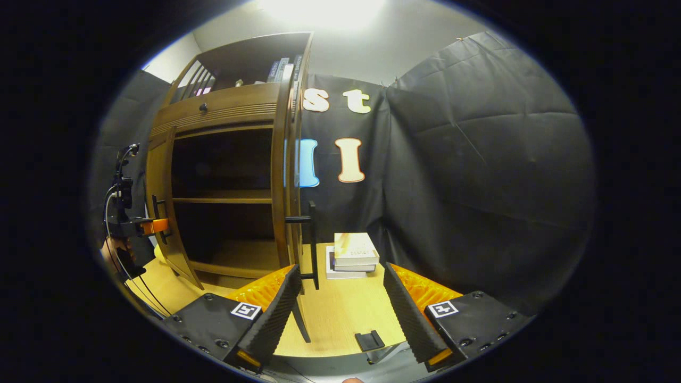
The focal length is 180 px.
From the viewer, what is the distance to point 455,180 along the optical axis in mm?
698

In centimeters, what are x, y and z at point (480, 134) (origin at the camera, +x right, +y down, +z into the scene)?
(62.5, -31.0, 52.7)

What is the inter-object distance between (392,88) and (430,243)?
1.47 m

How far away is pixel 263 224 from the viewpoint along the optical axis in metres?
0.74

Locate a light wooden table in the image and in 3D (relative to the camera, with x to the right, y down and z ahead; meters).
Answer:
(341, 313), at (-0.001, 0.436, 0.430)

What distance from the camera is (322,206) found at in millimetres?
1155

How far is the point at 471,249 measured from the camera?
1.859 feet

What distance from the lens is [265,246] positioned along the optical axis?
64.8 cm

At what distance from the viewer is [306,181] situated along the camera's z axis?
43.00 inches

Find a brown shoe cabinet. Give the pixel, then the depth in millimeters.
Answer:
[223,176], 637 millimeters

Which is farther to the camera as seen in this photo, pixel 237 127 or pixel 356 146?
pixel 356 146

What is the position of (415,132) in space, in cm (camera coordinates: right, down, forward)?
(48.9, -47.7, 98.2)

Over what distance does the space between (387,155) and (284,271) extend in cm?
131.7

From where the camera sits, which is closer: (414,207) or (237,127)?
(237,127)

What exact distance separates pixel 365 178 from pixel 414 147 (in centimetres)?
44.9

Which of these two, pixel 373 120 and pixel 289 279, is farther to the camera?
pixel 373 120

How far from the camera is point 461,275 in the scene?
0.57 meters

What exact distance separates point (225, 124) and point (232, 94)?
0.12 metres

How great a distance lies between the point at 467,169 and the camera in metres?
0.63
